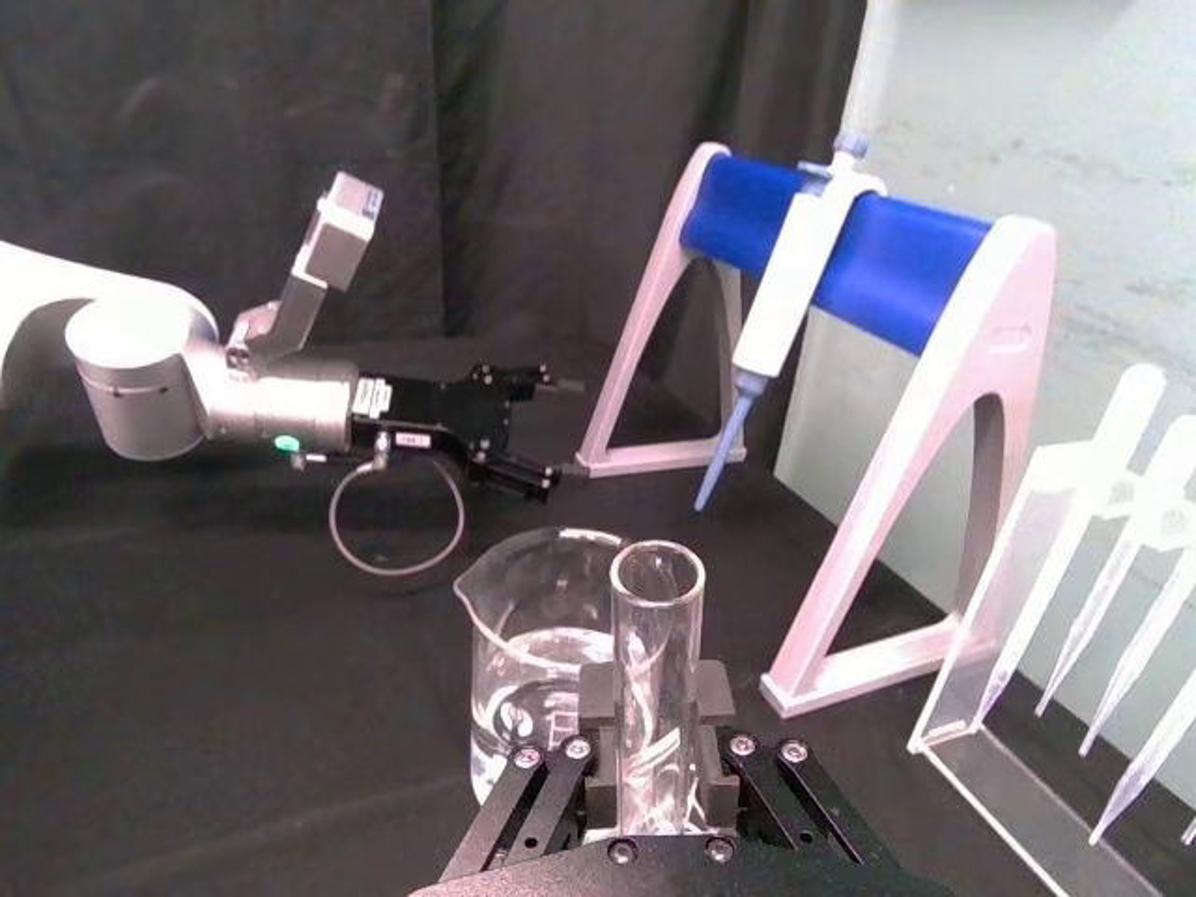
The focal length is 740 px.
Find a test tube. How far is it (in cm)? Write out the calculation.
Position in the image: (658, 578)
Endpoints: (617, 687), (694, 687)
Span in the image = 694 − 617 = 77 px
Real span ≈ 1.4 cm
Depth = focal length × real span / span in the image = 740 × 1.4 / 77 = 13.5 cm
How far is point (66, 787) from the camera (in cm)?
33.6
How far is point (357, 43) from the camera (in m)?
0.72
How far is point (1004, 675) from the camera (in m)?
0.37
